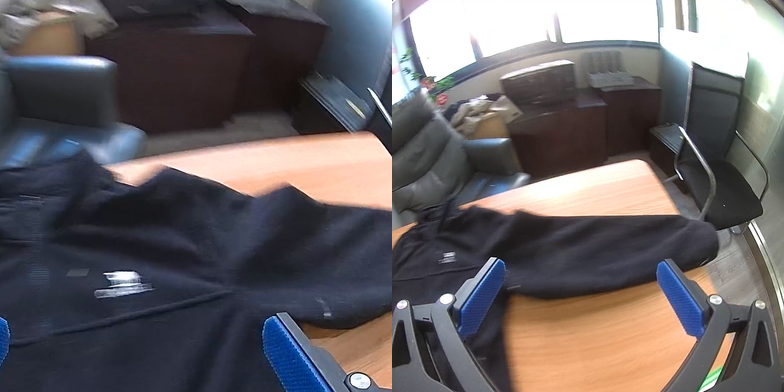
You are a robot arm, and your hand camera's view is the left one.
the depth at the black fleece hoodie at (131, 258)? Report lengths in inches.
Depth: 14.0 in.
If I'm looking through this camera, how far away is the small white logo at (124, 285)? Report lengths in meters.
Approximately 0.331 m.
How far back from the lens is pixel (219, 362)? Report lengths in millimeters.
I'd estimate 286 mm.
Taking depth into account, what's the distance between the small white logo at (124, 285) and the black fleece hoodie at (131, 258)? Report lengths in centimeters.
3.7 cm or so.
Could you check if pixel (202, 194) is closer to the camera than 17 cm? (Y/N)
N
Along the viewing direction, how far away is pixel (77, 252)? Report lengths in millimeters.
The depth is 348 mm.
